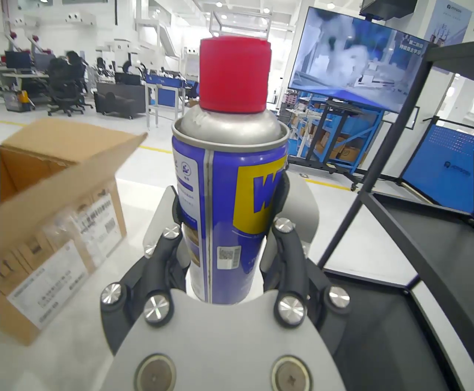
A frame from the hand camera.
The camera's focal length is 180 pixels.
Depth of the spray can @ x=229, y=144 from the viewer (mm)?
That's 71 millimeters.
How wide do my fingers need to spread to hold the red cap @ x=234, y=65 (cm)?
2.8 centimeters, roughly.
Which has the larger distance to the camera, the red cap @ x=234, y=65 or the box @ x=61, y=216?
The box, I'd say.
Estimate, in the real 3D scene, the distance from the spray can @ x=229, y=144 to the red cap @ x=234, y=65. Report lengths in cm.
Straight line: 3.0 centimeters.
